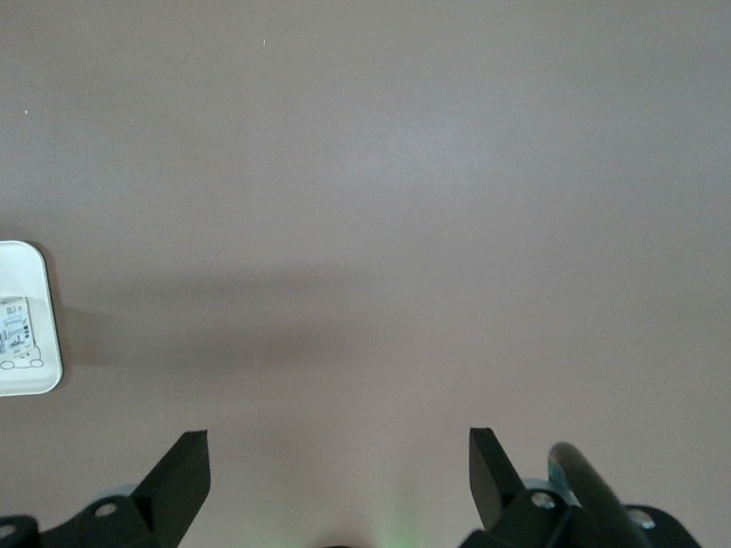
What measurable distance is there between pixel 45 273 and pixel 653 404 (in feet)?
3.007

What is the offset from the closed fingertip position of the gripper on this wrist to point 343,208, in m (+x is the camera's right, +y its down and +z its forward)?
(-0.024, -0.153, 0.450)

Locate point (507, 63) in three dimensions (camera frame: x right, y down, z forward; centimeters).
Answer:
(18.7, -28.5, 58.8)

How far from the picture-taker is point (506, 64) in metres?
0.588

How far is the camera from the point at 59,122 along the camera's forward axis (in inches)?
22.89

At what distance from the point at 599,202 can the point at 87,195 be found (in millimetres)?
712

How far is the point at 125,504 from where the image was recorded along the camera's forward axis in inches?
4.20

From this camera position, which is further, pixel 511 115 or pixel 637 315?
pixel 637 315

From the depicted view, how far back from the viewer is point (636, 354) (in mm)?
665

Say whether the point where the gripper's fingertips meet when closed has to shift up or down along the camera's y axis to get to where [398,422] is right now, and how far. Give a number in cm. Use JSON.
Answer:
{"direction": "down", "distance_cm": 16.4}

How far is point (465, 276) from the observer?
0.636 m

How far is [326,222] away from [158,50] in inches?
12.22

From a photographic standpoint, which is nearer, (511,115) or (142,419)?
(511,115)

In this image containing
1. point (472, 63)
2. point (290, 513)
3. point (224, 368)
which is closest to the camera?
point (472, 63)

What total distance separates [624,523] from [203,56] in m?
0.648

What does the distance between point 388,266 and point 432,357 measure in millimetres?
152

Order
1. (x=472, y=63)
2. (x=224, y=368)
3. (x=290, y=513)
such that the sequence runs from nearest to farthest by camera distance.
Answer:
(x=472, y=63)
(x=224, y=368)
(x=290, y=513)

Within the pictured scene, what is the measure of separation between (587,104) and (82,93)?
0.677m

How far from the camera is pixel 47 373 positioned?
62.9 centimetres

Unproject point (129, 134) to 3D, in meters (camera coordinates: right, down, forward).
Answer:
(-0.320, -0.190, 0.587)

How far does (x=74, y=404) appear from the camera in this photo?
64.9 cm

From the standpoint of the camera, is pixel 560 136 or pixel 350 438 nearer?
pixel 560 136

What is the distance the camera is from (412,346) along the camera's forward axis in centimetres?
65.2

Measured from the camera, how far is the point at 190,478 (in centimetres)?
13.3

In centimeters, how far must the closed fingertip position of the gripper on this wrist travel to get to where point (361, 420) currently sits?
53.0

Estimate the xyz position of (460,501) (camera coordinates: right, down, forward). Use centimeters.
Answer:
(14.7, 36.0, 69.9)

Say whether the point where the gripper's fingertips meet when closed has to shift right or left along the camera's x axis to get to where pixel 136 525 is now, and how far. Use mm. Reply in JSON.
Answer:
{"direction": "left", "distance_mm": 41}
